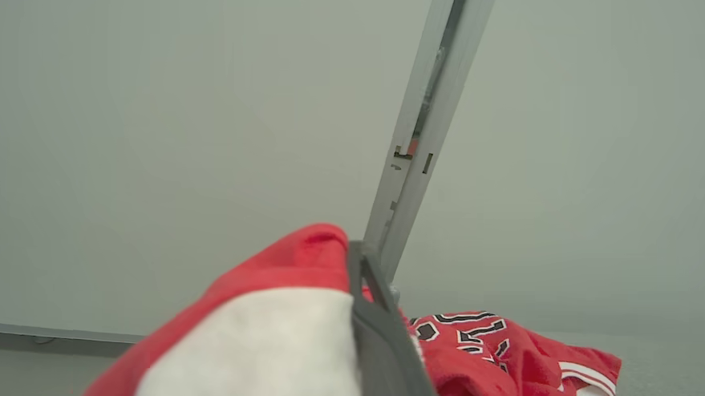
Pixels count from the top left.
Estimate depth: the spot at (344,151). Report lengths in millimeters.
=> 617 millimeters
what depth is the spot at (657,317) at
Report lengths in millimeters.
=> 907 millimeters
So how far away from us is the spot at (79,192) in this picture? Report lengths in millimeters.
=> 554 millimeters
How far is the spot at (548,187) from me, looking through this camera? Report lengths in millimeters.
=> 711 millimeters
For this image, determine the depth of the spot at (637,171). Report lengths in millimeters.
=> 733 millimeters
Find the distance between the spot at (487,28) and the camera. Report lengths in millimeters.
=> 590 millimeters
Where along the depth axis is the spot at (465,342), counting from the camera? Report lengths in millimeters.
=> 310 millimeters
